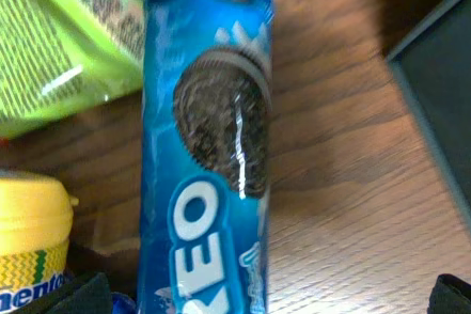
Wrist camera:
In a left-right mirrored copy of the photo, which side of the Oreo pack is the green packet at pixel (33, 38) on, left or right? right
Suppose the robot spins its wrist half a turn around the camera's viewing axis. Would the green packet at pixel (33, 38) then appear left or right of the Oreo pack? right
